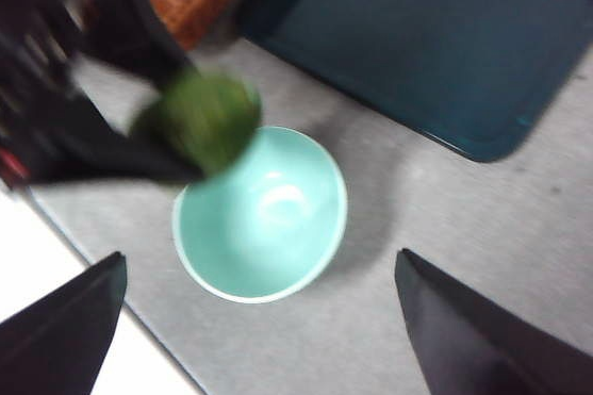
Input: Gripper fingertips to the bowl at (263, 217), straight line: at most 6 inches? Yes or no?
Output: no
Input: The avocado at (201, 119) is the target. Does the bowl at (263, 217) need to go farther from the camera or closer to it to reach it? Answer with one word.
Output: closer
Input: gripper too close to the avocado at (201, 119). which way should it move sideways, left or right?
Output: right
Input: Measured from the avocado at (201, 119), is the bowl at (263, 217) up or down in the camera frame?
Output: down
